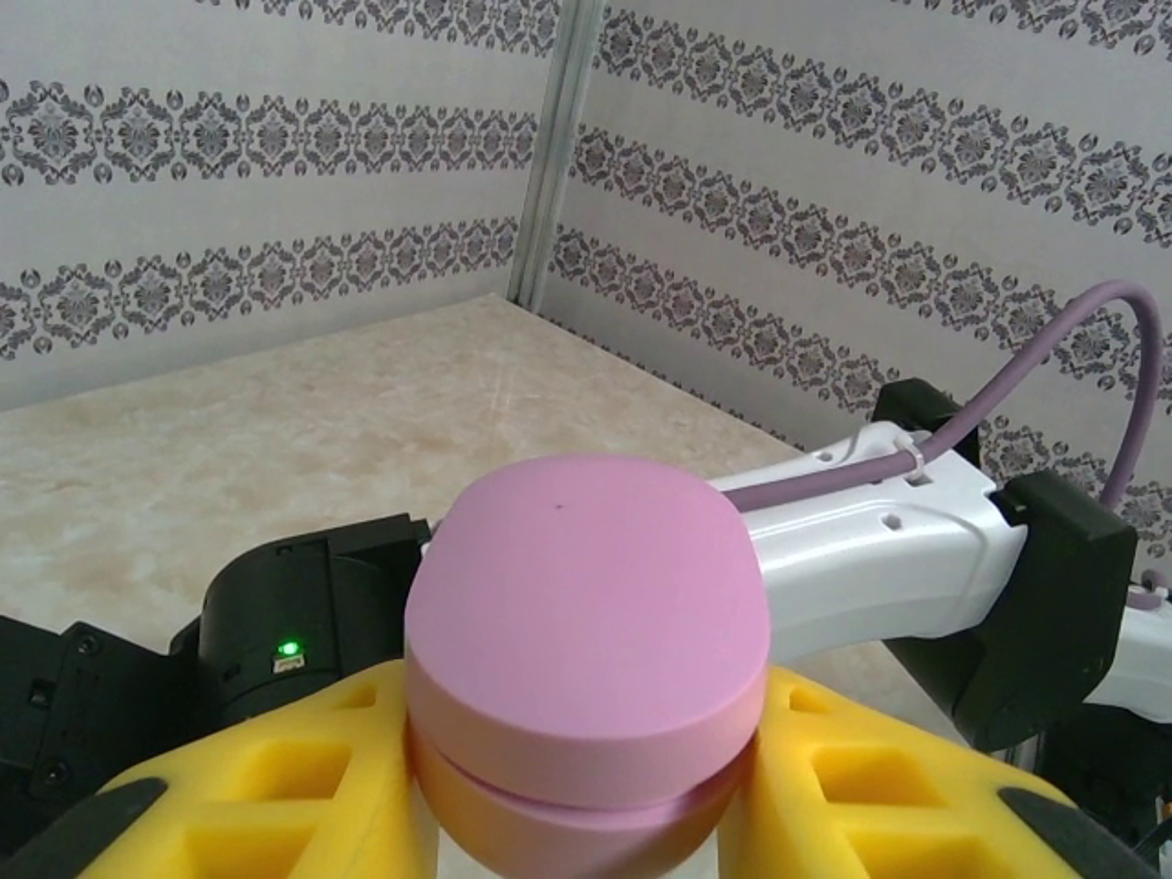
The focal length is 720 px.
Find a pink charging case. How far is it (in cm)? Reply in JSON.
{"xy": [588, 614], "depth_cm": 7.3}
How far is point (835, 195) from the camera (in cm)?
77.8
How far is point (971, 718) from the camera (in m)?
0.256
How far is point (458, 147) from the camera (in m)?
0.840
